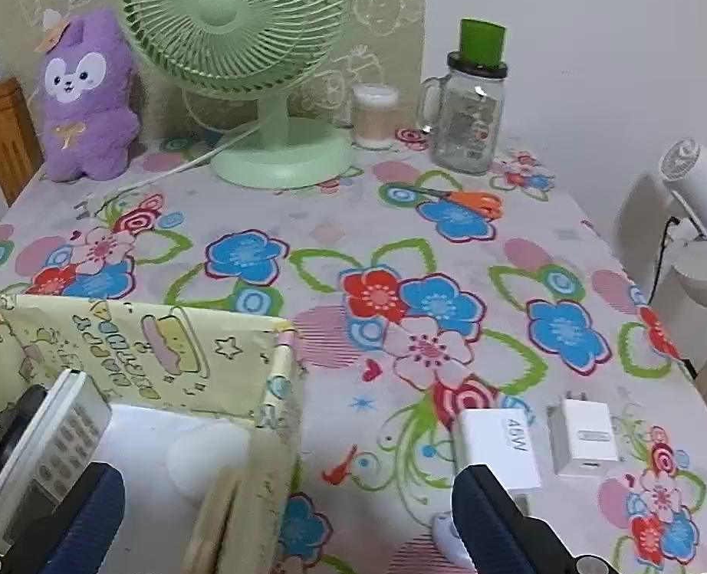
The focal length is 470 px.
farther of the green fan near (x=238, y=11) and the yellow cartoon-print box near (x=138, y=348) = The green fan.
range offset pixel (x=209, y=264) behind pixel (x=508, y=366) = 2.5 inches.
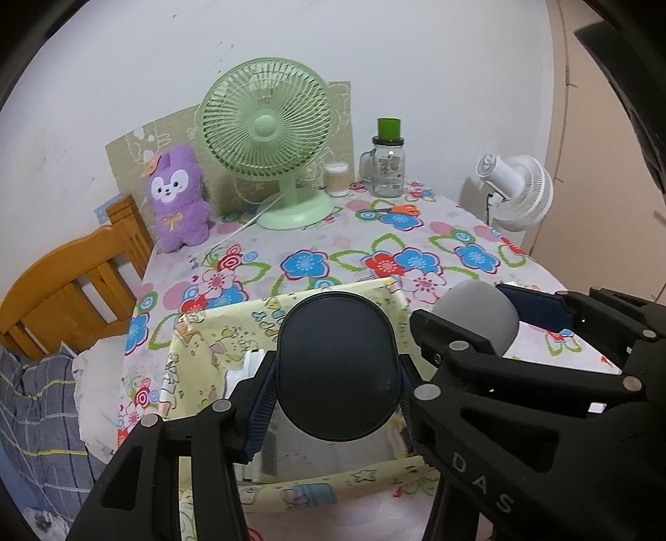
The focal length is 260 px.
farther of the yellow box near (x=233, y=333) and pixel (x=309, y=285) = Pixel (x=309, y=285).
